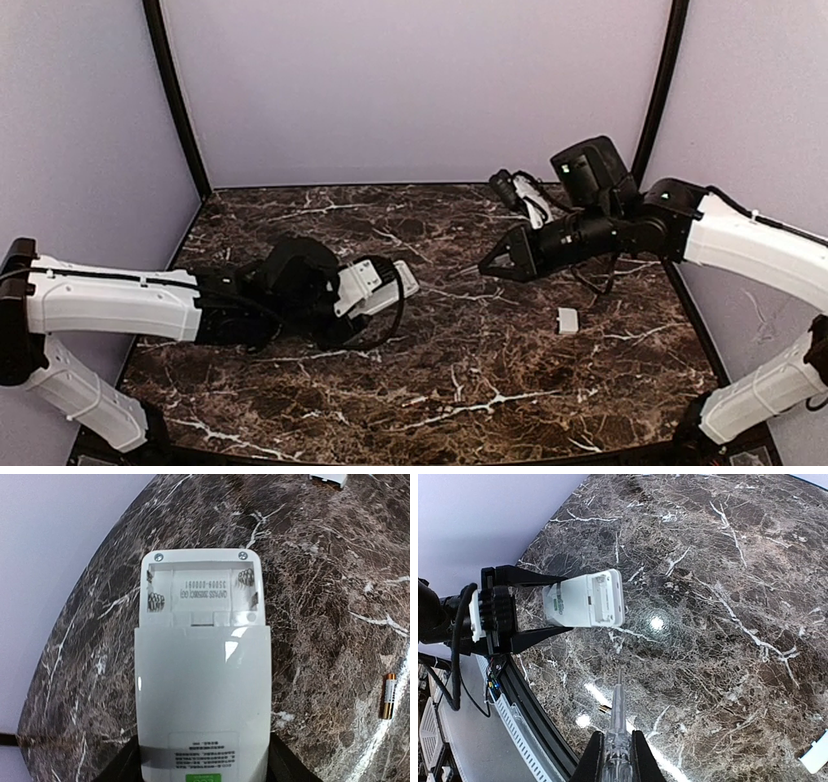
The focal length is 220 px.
Q1. The remote at <586, 599> further away than pixel <735, 522>?
A1. No.

Q2. What's the camera depth reading for pixel <790, 728>? Reply in plain English.
A2. The camera is separated from pixel <790, 728> by 20.5 cm.

Q3. Which is closer: pixel <642, 631>, pixel <453, 621>? Reply in plain English.
A3. Between pixel <642, 631> and pixel <453, 621>, the one that comes first in depth is pixel <453, 621>.

Q4. Measure how far pixel <790, 728> and the remote at <586, 599> are from each other. Reply in plain English.
A4. The straight-line distance between pixel <790, 728> and the remote at <586, 599> is 30.4 cm.

Q5. What distance separates pixel <799, 681> from pixel <735, 522>? Reply in plain English.
A5. The estimated distance from pixel <735, 522> to pixel <799, 681> is 28.4 cm.

Q6. For this image, is pixel <795, 711> less than 52 cm away from the camera?
A6. Yes.

Q7. Could you estimate how far pixel <799, 681> is from the camera? Reply in plain English.
A7. The range from the camera to pixel <799, 681> is 21.8 cm.

